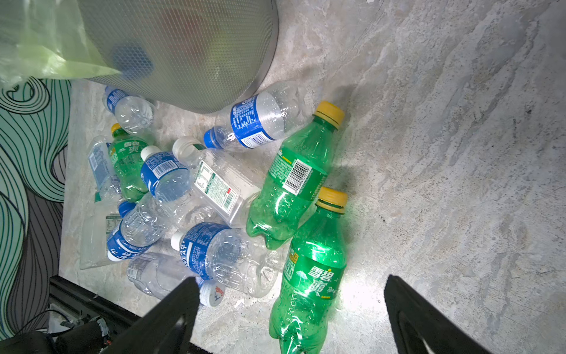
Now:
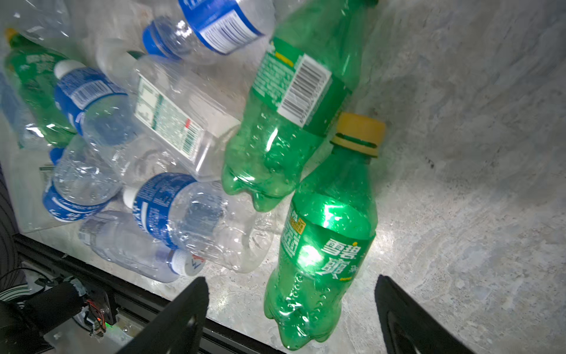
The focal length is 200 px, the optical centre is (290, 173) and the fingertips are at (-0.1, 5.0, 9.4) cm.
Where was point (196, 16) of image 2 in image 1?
[240, 132]
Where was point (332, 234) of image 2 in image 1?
[315, 263]
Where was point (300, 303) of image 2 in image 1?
[295, 317]
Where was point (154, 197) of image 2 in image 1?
[197, 239]
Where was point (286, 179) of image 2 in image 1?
[288, 227]
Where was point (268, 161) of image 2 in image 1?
[276, 215]
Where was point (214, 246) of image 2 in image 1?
[236, 274]
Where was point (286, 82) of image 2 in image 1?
[287, 171]
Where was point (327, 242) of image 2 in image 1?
[312, 268]
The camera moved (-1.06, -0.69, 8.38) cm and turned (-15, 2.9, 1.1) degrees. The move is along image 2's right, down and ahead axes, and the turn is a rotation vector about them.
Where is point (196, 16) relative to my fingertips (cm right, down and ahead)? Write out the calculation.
Match in image 1: (240, 132)
Lens distortion: small, but non-square pixels can throw off triangulation
Depth by eye ~ 13.1 cm
Right of the camera ~ -6.2 cm
Down from the camera ~ -9.7 cm
Offset = (right, down, depth) - fingertips = (-6.2, -9.7, 13.1) - (-0.1, 5.0, 9.4) = (-6.1, -14.7, 3.7) cm
Between the fingers? no
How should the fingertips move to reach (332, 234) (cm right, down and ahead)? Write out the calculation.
Match in image 1: (315, 263)
Lens distortion: small, but non-square pixels can throw off triangulation
Depth by eye ~ 11.9 cm
Right of the camera ~ 2.5 cm
Down from the camera ~ 3.4 cm
Offset = (right, down, depth) - fingertips = (2.5, 3.4, 11.9) - (-0.1, 5.0, 9.4) = (2.6, -1.6, 2.5) cm
Between the fingers? no
